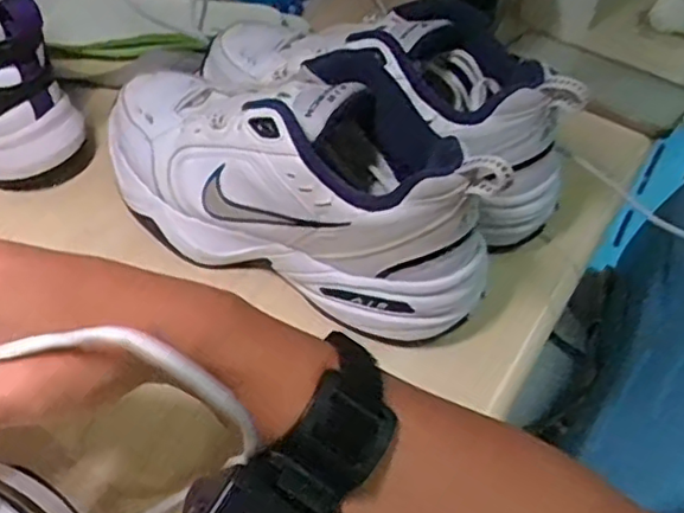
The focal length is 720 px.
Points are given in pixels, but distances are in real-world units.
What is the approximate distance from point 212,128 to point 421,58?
156 millimetres

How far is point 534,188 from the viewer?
44.7 centimetres

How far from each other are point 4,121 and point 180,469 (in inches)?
10.41

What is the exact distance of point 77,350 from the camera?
24.2 centimetres

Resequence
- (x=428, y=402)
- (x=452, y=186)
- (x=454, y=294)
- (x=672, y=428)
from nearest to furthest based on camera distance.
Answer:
(x=428, y=402) → (x=452, y=186) → (x=454, y=294) → (x=672, y=428)

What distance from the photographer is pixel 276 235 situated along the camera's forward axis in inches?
16.07

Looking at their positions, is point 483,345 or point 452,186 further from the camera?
point 483,345

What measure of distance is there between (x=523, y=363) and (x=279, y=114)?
0.216m

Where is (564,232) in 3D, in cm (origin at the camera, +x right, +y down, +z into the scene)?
(14.3, -1.6, 48.8)

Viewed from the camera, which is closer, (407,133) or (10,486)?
(10,486)

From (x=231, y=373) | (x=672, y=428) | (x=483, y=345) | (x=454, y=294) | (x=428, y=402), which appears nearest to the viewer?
(x=231, y=373)

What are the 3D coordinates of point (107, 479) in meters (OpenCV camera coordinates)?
(-0.116, 0.110, 0.344)

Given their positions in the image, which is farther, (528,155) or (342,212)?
(528,155)

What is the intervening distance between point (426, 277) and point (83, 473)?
203mm

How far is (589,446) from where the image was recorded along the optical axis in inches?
25.12

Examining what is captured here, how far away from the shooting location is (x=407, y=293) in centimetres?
39.8

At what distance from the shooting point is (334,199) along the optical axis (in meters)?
0.371

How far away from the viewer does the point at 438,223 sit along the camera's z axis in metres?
0.371

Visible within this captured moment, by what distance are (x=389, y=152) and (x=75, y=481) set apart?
0.833 feet

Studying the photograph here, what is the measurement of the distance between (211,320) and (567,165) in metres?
0.274

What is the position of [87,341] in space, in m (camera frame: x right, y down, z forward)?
(-0.088, 0.030, 0.241)

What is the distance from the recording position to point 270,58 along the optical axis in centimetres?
51.7

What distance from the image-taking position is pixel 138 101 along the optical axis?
469 millimetres
